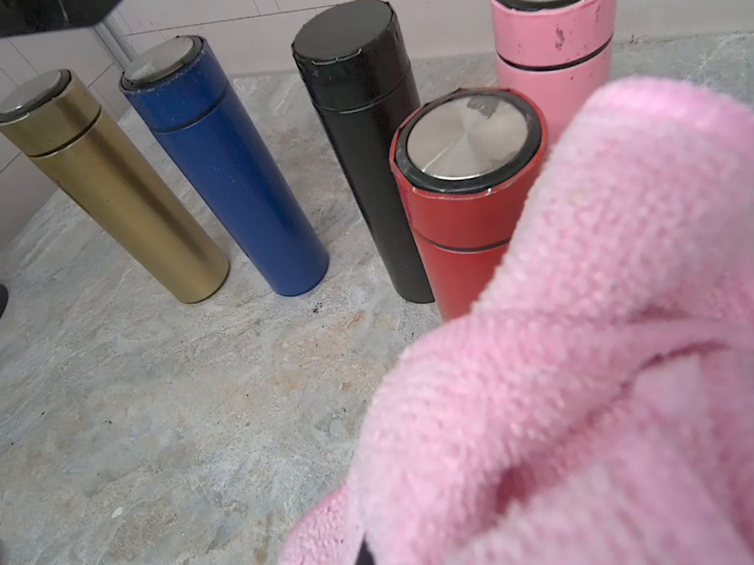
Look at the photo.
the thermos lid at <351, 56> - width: 0.056 meters
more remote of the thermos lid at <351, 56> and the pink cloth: the thermos lid
